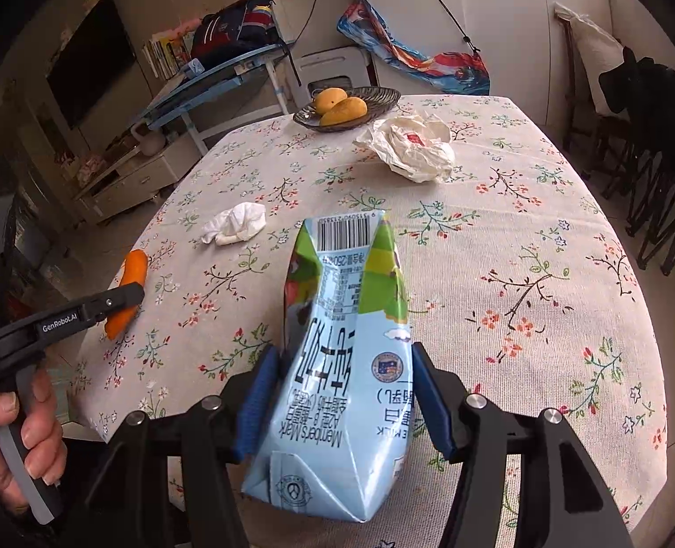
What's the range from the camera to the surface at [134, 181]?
The depth is 134.1 centimetres.
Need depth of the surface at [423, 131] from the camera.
Somewhere near 20.1 centimetres.
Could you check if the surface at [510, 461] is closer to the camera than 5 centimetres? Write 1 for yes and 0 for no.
0
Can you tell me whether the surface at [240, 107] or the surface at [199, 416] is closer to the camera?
The surface at [199, 416] is nearer the lens.
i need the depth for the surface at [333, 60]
Roughly 88.0 centimetres.
